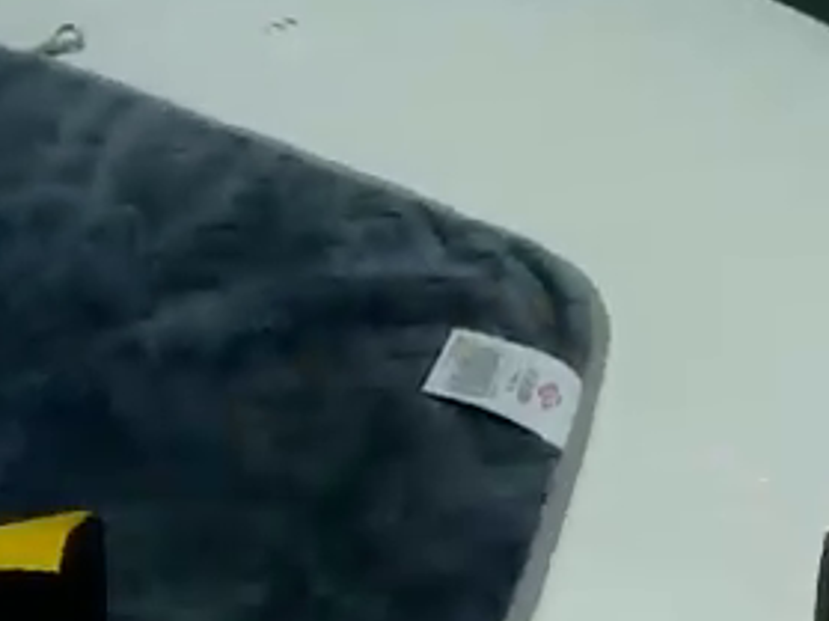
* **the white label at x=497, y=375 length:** 49 millimetres
